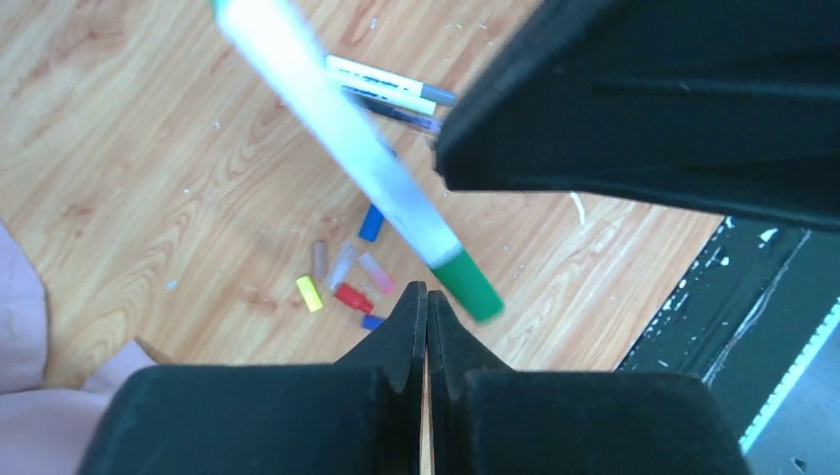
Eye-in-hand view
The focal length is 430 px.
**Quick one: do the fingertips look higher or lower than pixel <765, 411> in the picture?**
The fingertips are higher in the picture.

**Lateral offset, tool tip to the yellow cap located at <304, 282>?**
Close to 10.6 cm left.

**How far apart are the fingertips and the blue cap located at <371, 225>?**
I estimate 22.0 cm.

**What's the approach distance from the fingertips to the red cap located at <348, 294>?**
The red cap located at <348, 294>: 11.7 cm.

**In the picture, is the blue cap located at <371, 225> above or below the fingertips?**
The blue cap located at <371, 225> appears above the fingertips in the picture.

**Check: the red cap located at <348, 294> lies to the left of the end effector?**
Yes

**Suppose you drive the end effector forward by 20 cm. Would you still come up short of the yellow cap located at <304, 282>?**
No

